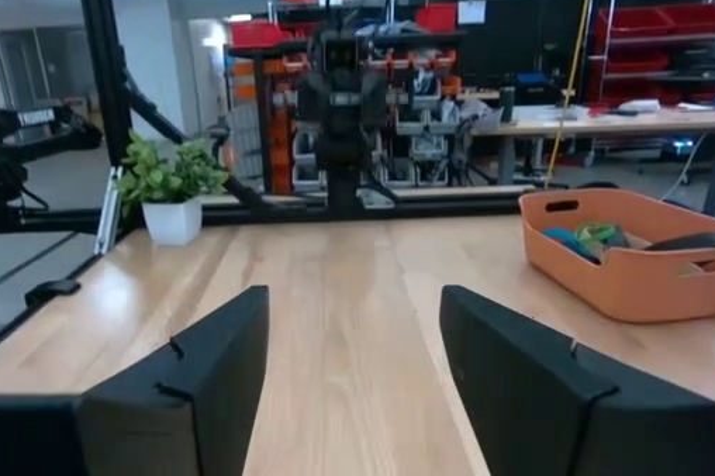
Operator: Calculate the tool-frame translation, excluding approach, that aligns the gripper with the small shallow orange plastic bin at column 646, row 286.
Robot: right 29.0 centimeters; down 13.7 centimeters
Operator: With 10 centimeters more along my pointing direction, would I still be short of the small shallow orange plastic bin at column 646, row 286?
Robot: yes
